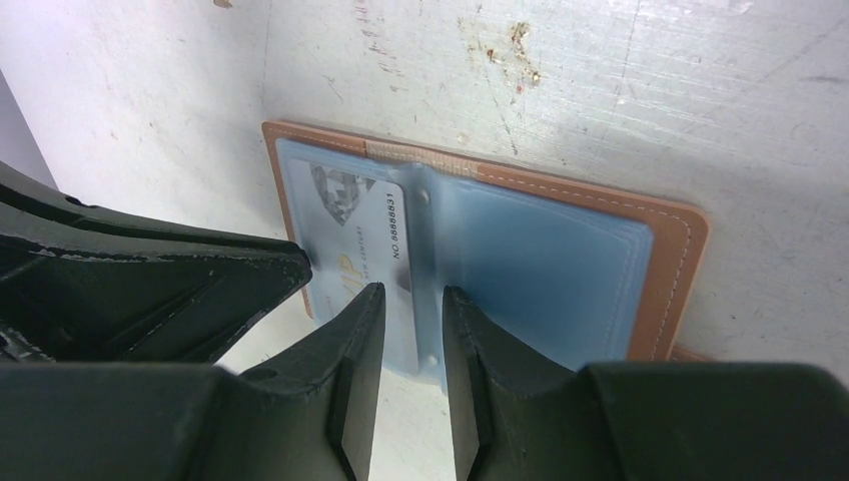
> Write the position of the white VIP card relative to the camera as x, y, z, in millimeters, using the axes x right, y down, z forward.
[-27, -12, 156]
